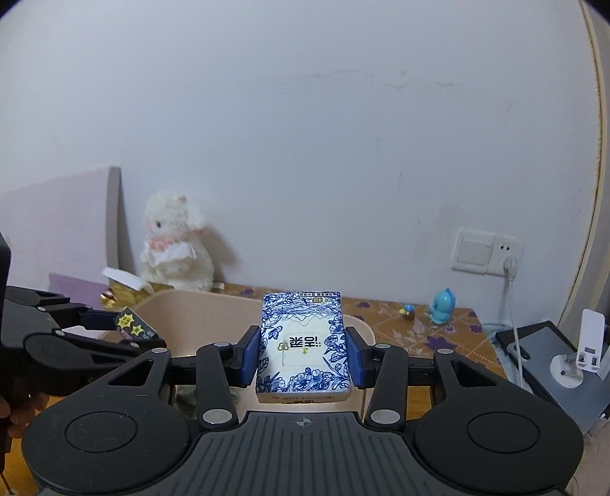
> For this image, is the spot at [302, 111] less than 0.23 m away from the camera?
no
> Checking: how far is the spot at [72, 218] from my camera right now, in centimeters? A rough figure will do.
58 cm
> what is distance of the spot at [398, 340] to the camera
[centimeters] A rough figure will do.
47 cm
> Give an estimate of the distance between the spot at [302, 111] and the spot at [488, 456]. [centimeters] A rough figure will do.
54 cm
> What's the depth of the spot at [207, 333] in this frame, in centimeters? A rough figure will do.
39 cm
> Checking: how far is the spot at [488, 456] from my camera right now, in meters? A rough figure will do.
0.04 m
